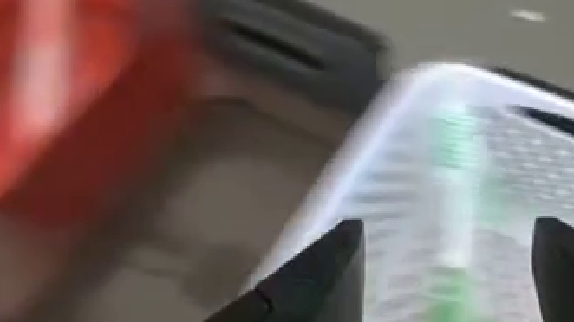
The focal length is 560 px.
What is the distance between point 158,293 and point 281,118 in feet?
0.370

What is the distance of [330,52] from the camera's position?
0.825 ft

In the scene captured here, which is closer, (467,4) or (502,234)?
(502,234)

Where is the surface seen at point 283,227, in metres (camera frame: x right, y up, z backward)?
(0.000, -0.034, -0.293)

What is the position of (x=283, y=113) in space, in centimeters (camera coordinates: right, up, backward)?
(-0.1, 2.8, -32.8)

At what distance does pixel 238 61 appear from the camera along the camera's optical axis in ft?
1.029

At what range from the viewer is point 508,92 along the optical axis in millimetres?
208

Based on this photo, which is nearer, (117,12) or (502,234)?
(502,234)

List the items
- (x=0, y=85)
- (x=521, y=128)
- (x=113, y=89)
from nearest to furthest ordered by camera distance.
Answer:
(x=521, y=128) → (x=113, y=89) → (x=0, y=85)

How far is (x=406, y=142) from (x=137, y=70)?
0.495 feet

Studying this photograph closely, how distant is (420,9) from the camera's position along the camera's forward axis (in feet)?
4.818

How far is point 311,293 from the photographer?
2.90 inches

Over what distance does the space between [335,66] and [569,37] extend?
129.9 centimetres

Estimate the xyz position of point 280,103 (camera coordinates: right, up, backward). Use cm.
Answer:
(-0.3, 3.4, -33.2)

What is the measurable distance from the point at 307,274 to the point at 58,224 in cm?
24.5

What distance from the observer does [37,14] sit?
339 mm

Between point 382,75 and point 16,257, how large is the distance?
0.188 metres

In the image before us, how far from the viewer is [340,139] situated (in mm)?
311

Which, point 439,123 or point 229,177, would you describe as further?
point 229,177

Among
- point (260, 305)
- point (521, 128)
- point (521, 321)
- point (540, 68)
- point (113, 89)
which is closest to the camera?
point (260, 305)

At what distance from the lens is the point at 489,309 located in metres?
0.237

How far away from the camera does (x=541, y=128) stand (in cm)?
20.6

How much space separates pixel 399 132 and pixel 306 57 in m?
0.079
